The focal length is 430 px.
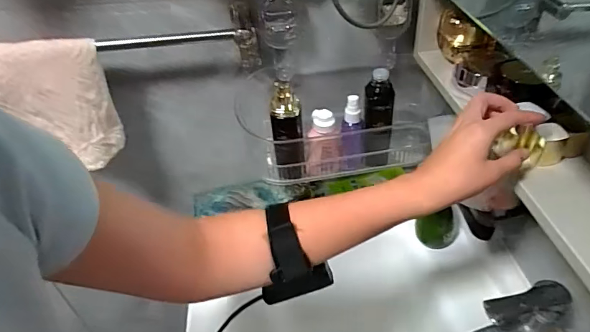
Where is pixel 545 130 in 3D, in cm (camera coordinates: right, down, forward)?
(26.9, -3.8, 42.2)

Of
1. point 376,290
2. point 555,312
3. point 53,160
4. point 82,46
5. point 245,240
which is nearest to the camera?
point 53,160

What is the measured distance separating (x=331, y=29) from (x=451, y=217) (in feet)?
1.19

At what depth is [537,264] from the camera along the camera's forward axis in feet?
1.94

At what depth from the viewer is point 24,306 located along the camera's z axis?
237mm

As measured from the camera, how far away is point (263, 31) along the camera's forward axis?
1.955 ft

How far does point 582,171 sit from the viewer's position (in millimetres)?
405

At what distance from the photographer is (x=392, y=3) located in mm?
577

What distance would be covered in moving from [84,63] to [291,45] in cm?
26.2

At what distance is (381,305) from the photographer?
2.508 feet

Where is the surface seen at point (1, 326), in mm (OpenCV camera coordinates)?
(-133, 74, 222)

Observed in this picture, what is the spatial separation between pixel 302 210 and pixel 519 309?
26.0 cm

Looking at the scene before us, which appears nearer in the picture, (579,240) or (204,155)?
(579,240)

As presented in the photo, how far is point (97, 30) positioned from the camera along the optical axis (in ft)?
2.00

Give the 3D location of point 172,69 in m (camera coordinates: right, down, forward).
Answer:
(-0.172, -0.140, 0.644)

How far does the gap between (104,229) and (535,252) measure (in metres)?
0.57

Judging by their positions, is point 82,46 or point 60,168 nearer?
point 60,168

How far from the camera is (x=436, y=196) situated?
0.36 metres

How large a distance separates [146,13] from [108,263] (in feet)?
1.27

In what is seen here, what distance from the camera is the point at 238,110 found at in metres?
0.68

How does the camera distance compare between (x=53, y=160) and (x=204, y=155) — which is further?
(x=204, y=155)

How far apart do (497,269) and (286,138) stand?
0.39 metres

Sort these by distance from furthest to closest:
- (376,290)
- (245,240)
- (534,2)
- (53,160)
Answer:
(376,290) > (534,2) > (245,240) > (53,160)
